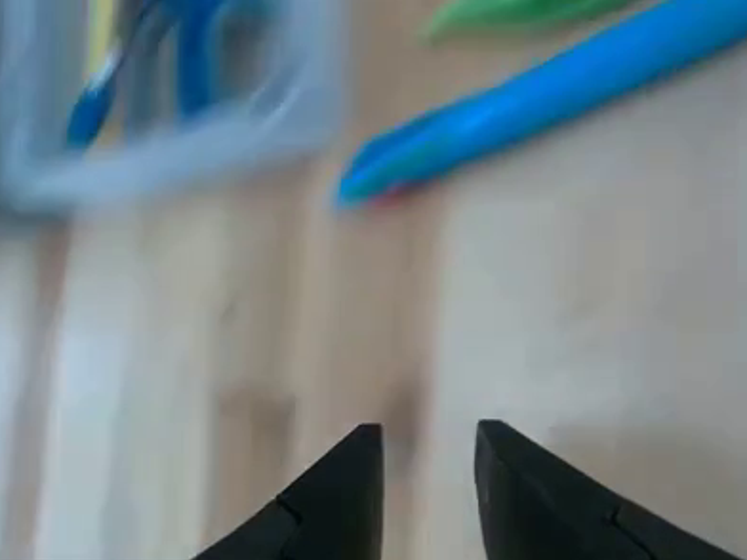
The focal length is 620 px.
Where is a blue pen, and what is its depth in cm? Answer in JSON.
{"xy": [679, 33], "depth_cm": 13.1}
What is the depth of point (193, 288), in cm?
21.9
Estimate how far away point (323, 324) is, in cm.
18.7
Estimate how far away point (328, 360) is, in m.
0.185
